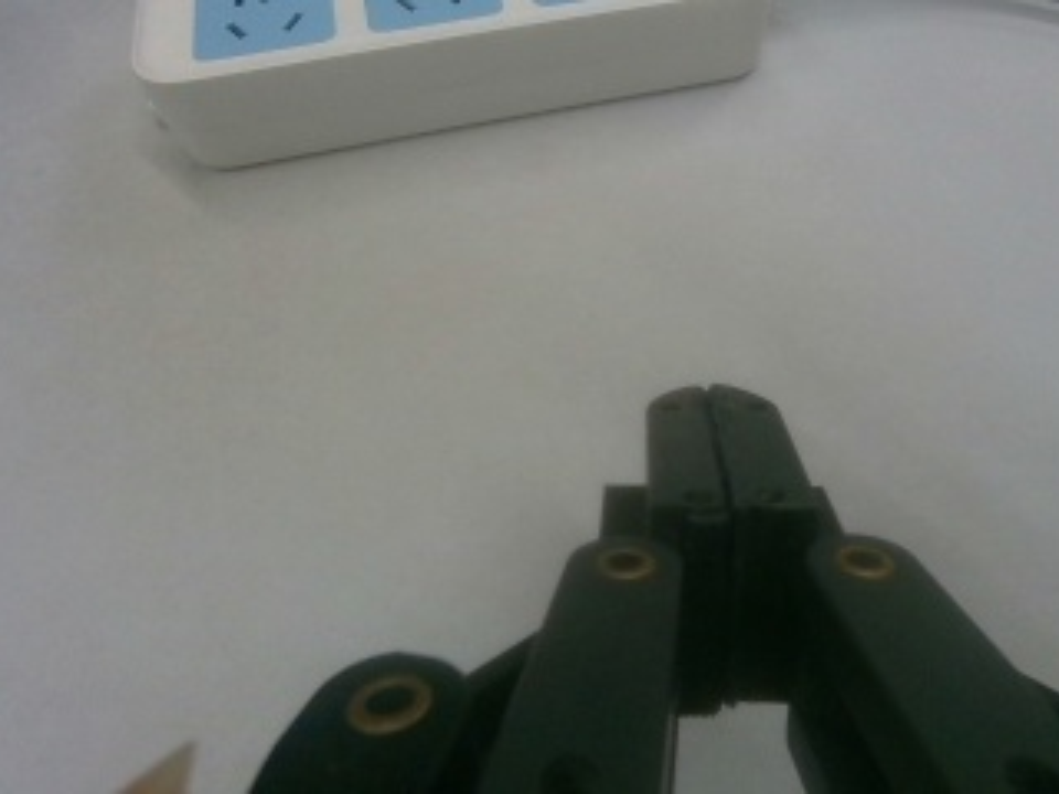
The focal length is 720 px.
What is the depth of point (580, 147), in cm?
20.2
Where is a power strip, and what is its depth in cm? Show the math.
Pixel: (438, 64)
Opposite edges: (143, 84), (703, 84)
Apparent span = 703 − 143 = 560 px
Physical span ≈ 14.5 cm
Distance from the camera = focal length × physical span ÷ apparent span = 720 × 14.5 ÷ 560 = 18.6 cm
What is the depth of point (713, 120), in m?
0.208
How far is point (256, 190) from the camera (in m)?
0.192
